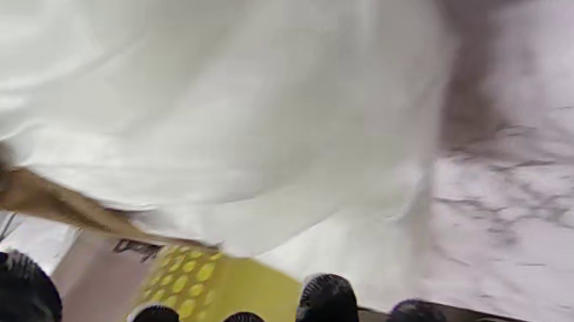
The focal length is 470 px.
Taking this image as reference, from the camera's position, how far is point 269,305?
384 millimetres

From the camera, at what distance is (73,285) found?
0.964m

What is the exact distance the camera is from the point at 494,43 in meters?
0.215

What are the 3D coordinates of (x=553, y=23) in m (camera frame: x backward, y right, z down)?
(-0.198, 0.094, -0.048)

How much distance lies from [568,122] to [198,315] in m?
0.265

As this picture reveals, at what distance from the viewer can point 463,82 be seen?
24.0cm

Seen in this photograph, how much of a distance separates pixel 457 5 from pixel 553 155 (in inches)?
4.11

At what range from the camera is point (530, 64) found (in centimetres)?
21.8

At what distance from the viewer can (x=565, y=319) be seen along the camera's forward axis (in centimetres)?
44.0

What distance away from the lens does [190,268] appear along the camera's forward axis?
15.27 inches

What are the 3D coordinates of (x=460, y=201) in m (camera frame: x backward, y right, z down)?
(-0.334, 0.110, 0.028)

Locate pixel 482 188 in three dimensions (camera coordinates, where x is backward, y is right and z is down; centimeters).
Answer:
(-31.1, 11.5, 1.8)

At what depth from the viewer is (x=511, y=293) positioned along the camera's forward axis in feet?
1.432

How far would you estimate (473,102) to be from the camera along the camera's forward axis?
0.816 feet
